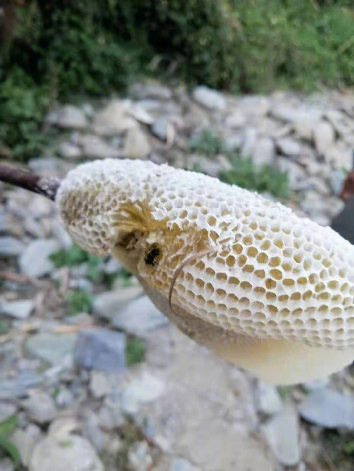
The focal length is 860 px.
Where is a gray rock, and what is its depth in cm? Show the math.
Position in the image: (284, 435)
Opposite edges: (284, 404), (287, 465)
Size in the image = sqrt((287 - 284)^2 + (465 - 404)^2) = 61 px
Physical size: about 14.0 cm
Distance from the camera = focal length * physical size / size in the image = 860 * 14.0 / 61 = 197.4 cm
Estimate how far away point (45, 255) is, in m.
2.235
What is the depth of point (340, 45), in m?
1.276
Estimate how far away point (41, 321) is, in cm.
205.7
